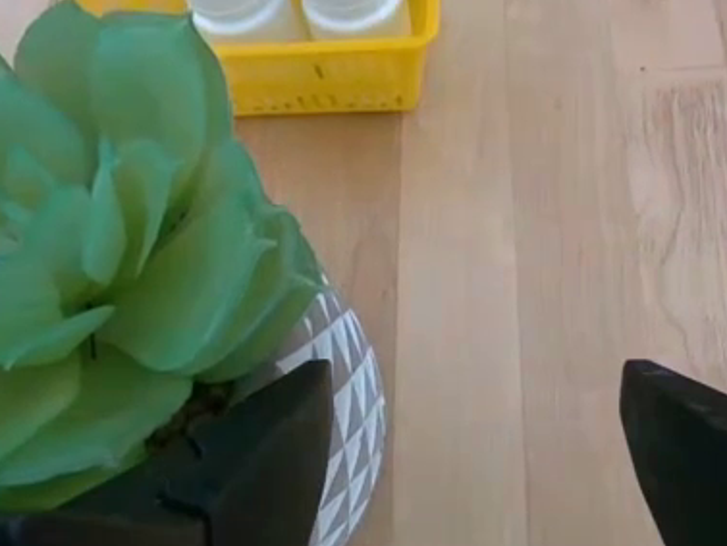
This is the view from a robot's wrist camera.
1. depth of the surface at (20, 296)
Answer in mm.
About 82 millimeters.
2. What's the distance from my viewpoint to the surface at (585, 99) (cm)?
About 26.3 centimeters.
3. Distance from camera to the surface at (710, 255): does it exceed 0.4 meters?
No.
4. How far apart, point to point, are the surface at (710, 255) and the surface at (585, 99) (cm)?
About 8.5 centimeters.
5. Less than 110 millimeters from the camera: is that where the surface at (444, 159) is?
No.
